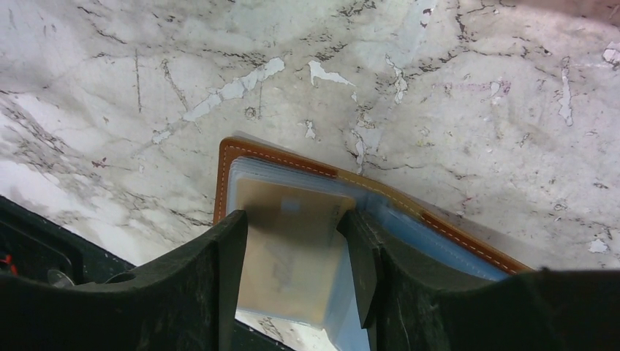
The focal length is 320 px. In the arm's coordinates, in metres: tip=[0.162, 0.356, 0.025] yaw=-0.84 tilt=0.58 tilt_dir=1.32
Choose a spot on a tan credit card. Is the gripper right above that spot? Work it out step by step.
Tan credit card: at (295, 243)
Where the gripper would land: (297, 216)
Gap right in the picture ≈ -0.001 m
Gap up in the picture ≈ -0.014 m
Picture right, in the arm's axes = (cos(yaw), sin(yaw)) = (cos(-0.84), sin(-0.84)) = (0.667, -0.745)
Picture up, in the arm's axes = (-sin(yaw), cos(yaw)) = (0.745, 0.667)
Move = gap right × picture right + gap up × picture up = -0.001 × (0.667, -0.745) + (-0.014) × (0.745, 0.667) = (-0.011, -0.009) m
Target = tip + move = (0.162, 0.356) + (-0.011, -0.009) = (0.151, 0.347) m
Distance to move = √((-0.011)² + (-0.009)²) = 0.014 m
Lined up (within 0.02 m)? 0.014 < 0.02, so yes
